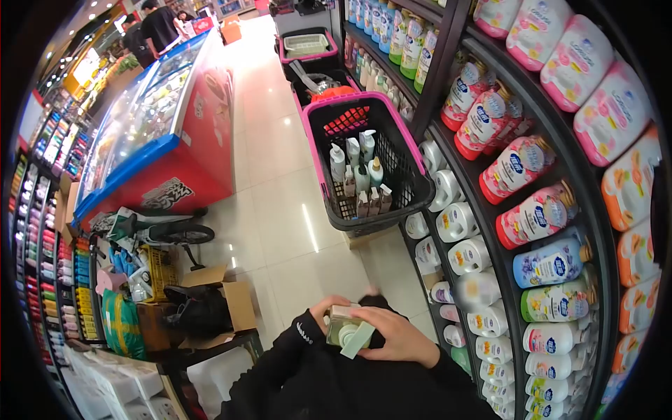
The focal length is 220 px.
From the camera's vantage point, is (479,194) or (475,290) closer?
(479,194)

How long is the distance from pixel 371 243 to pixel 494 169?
0.952m

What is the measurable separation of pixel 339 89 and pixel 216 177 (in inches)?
35.15

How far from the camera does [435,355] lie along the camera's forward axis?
0.263 metres

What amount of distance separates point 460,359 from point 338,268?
0.917 m

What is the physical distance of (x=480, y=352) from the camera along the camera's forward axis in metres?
0.589

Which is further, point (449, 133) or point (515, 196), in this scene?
point (449, 133)

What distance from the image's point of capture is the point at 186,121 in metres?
0.852

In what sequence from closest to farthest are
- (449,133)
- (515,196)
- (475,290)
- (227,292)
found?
(515,196) < (449,133) < (475,290) < (227,292)

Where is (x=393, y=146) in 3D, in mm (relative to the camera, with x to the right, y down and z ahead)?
(240, -292, 887)

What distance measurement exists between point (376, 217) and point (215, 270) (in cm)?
100.1

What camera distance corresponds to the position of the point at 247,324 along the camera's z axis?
1015 millimetres

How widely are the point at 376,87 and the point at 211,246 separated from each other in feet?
4.403

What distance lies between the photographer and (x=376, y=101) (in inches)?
33.24

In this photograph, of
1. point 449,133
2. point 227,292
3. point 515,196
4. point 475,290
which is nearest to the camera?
point 515,196

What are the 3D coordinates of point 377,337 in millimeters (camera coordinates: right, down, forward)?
(59, 189, 285)

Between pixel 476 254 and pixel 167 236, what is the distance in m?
1.676

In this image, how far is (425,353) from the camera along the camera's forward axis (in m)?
0.257

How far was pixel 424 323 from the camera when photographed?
108.3 cm

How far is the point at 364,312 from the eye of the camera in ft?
1.001

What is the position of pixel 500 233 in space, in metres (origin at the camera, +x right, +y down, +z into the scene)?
(0.416, 0.051, 0.435)

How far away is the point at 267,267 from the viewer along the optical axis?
1.251 metres

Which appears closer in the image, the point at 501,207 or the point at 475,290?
the point at 501,207
